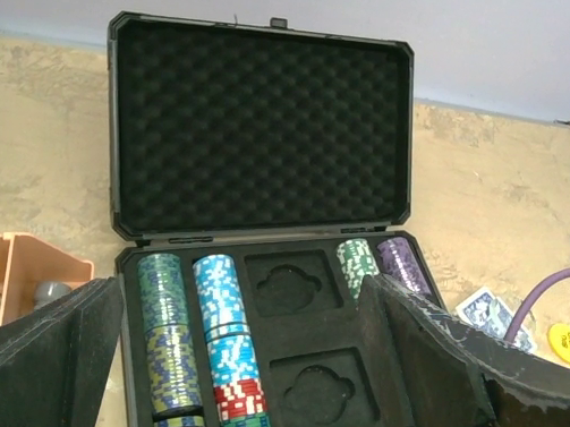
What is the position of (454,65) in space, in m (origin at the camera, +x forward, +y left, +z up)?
(0.804, -0.279, 0.244)

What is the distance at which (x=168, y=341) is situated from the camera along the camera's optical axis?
395mm

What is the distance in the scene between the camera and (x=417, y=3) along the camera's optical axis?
69.9cm

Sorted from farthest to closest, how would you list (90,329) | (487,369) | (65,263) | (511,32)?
(511,32), (65,263), (90,329), (487,369)

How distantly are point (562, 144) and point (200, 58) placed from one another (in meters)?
0.720

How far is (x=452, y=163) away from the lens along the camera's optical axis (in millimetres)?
757

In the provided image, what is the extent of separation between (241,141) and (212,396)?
0.248 m

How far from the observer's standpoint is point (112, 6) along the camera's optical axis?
63.5 cm

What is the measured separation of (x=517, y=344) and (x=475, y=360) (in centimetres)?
56.0

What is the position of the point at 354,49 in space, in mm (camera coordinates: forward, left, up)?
(537, -76, 182)

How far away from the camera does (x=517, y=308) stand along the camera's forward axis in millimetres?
629

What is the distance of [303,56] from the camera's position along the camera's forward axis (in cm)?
51.6

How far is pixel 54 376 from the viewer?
0.100m

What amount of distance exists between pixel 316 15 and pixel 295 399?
1.699 ft

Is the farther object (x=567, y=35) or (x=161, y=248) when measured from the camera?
(x=567, y=35)

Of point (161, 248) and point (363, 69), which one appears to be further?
point (363, 69)

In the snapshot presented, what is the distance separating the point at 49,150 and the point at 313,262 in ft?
1.053

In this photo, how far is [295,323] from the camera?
1.501 feet

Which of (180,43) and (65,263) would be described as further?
(180,43)

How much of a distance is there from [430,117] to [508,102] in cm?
19.3

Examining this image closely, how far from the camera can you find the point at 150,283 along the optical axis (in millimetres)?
421

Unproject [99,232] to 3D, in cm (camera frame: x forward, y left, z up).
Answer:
(50.1, 19.4, -2.0)

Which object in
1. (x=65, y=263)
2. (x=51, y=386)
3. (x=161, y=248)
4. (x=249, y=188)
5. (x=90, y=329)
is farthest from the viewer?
(x=249, y=188)
